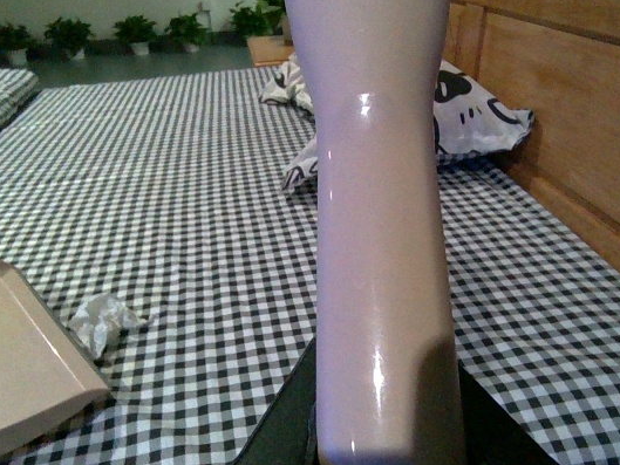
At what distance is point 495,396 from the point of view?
42.6 centimetres

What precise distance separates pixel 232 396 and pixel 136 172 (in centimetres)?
59.7

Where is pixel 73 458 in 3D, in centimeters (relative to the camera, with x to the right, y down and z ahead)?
(-20.5, 19.6, 40.4)

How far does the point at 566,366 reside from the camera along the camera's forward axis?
1.475ft

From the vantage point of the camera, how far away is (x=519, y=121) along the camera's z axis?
0.769 meters

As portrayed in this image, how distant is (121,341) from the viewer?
52.3cm

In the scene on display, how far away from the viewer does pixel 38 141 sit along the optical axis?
1.093m

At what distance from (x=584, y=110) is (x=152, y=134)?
86.9cm

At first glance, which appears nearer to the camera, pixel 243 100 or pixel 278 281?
pixel 278 281

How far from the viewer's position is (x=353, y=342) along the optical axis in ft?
0.243

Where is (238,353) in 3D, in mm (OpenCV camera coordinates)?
(-76, 129, 497)

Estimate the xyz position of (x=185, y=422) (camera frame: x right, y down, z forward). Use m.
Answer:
(-0.114, 0.175, 0.428)

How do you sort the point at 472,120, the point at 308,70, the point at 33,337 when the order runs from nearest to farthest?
the point at 308,70 < the point at 33,337 < the point at 472,120

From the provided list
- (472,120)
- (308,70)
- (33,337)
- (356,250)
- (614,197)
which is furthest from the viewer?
(472,120)

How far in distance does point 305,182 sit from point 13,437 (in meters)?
0.567

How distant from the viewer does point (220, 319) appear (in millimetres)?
543

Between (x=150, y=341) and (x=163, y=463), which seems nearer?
(x=163, y=463)

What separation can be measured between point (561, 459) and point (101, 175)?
867 mm

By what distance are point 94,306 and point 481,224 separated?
1.762ft

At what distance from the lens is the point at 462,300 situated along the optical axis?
546 mm

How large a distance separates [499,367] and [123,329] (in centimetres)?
41.2

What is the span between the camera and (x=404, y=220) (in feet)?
0.265

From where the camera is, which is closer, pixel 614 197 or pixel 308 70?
pixel 308 70
